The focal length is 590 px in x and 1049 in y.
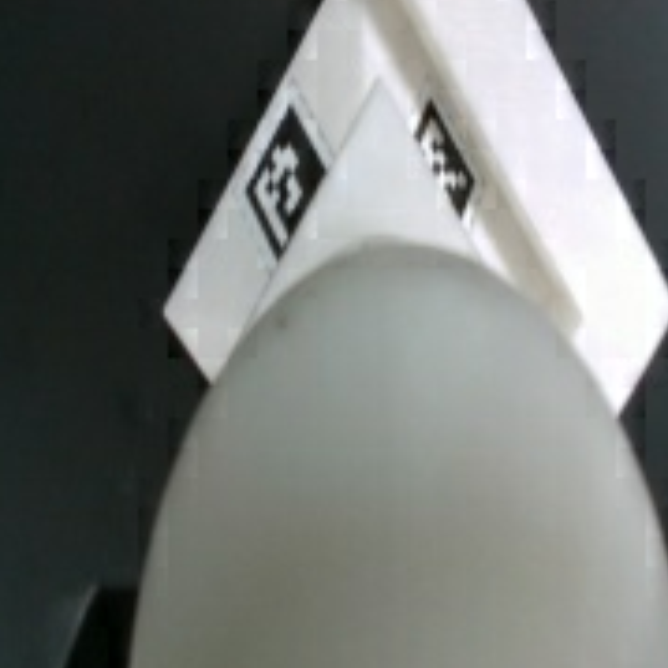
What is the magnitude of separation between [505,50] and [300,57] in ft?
0.193

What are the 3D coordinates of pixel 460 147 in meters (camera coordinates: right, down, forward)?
(0.039, -0.032, 0.177)

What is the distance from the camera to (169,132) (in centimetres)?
18.4

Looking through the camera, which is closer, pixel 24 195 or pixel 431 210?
pixel 431 210

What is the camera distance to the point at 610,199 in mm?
164

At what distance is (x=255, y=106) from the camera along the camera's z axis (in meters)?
0.184

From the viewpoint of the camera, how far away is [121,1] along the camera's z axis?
17.8cm

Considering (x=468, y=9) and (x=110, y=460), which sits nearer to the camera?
(x=468, y=9)

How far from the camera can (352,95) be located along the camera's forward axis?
16.8 cm

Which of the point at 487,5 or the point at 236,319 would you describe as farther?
the point at 236,319

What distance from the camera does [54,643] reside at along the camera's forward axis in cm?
8.1

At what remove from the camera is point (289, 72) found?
176mm

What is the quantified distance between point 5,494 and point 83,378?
0.114 feet

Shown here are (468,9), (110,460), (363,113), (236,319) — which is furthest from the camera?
(110,460)

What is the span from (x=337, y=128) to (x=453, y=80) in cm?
3.3

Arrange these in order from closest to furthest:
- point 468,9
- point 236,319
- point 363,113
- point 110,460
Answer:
point 363,113
point 468,9
point 236,319
point 110,460

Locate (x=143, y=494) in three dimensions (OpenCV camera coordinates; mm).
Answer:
(-64, 30, 200)

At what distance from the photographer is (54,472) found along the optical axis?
0.198 metres

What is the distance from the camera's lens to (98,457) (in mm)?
198

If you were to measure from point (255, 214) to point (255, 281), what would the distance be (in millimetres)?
11

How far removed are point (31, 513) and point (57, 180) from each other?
0.208ft

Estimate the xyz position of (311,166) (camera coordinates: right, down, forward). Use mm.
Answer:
(-6, -27, 169)

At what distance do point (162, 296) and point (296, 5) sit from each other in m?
0.067
